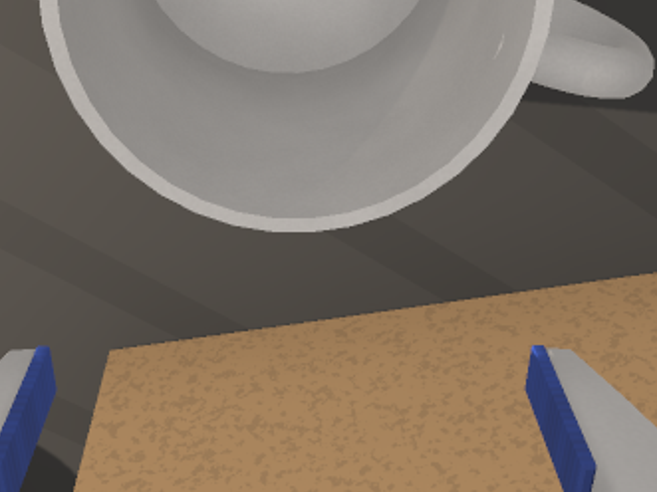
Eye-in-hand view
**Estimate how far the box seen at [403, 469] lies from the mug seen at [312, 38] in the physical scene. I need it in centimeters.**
11.5 centimeters

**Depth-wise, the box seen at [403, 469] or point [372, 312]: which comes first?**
the box seen at [403, 469]

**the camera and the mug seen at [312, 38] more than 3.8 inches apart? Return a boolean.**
true

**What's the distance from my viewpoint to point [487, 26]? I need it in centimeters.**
17.8 centimeters

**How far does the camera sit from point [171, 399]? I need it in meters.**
0.261 meters

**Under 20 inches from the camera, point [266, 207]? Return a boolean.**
true

